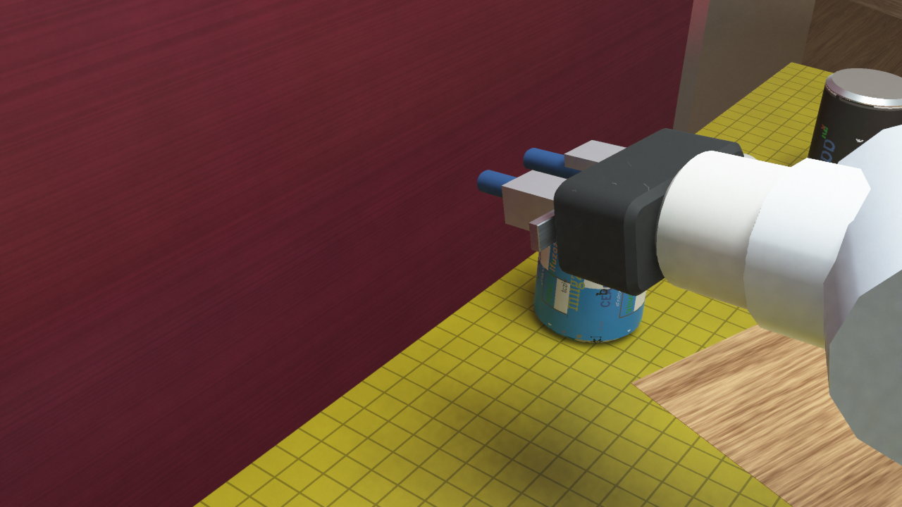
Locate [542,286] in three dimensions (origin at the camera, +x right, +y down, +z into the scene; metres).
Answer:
(0.064, 0.023, 0.733)

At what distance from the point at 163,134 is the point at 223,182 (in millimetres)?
69

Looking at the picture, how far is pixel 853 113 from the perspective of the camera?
855 mm

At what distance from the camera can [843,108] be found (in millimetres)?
860

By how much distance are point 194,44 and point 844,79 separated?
535 millimetres

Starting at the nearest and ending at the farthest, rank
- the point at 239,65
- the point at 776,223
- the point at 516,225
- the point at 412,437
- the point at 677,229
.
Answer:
the point at 776,223 → the point at 677,229 → the point at 516,225 → the point at 412,437 → the point at 239,65

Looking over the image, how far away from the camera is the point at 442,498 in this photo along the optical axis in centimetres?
60.3

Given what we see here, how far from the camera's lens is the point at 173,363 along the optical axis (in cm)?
74.0

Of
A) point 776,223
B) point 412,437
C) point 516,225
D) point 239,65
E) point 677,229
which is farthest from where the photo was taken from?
point 239,65

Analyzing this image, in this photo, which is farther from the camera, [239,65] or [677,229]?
[239,65]

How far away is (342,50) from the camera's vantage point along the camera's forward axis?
2.533 feet

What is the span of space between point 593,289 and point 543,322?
2.11 inches

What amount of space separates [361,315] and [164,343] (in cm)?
22.4

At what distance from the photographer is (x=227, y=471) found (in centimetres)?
83.4

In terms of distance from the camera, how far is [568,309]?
72.0cm

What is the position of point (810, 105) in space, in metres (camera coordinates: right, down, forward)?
(0.377, -0.155, 1.107)

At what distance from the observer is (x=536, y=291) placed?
747 millimetres

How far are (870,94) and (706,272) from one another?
0.473 metres

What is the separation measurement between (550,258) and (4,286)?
34.1 cm

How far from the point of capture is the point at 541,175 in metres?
0.538

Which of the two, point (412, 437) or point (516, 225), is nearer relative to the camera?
point (516, 225)

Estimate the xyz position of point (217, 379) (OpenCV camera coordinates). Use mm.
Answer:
(-173, 93, 785)

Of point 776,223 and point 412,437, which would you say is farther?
point 412,437
